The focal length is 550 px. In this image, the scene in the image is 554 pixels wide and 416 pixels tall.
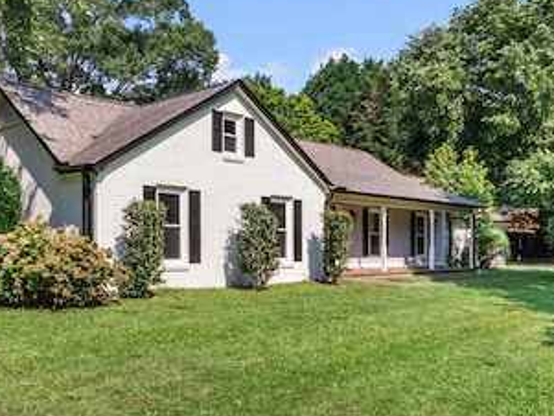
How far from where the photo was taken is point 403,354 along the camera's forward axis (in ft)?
24.1

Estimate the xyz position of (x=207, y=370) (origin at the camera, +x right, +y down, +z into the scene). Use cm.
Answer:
(-83, 187, 631)

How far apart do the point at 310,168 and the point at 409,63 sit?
76.6 ft

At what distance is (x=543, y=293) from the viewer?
15.2 meters

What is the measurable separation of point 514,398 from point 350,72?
4725cm

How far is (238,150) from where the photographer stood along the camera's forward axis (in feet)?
49.0

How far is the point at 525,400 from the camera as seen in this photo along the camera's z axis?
5.65 metres

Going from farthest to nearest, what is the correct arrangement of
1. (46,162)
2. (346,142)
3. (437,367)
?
(346,142) → (46,162) → (437,367)

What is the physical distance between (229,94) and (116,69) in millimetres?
19633

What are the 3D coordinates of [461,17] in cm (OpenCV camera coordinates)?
(1204, -1273, 3778)

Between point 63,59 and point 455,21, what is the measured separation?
1018 inches

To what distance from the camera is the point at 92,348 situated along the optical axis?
709 centimetres

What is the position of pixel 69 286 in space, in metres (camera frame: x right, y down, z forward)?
(-3.95, 1.48, 10.01)

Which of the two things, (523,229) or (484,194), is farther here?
(523,229)

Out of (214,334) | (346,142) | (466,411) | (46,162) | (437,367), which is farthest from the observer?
(346,142)

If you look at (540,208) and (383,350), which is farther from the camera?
(540,208)

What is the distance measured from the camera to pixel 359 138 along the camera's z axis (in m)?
47.1

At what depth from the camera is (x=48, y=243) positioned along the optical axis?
33.2ft

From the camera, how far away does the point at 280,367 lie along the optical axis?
21.6ft

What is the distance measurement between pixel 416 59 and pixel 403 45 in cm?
233

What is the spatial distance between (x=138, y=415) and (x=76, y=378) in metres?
1.35

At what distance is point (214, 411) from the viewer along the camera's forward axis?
497 cm

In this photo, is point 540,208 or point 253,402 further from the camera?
point 540,208
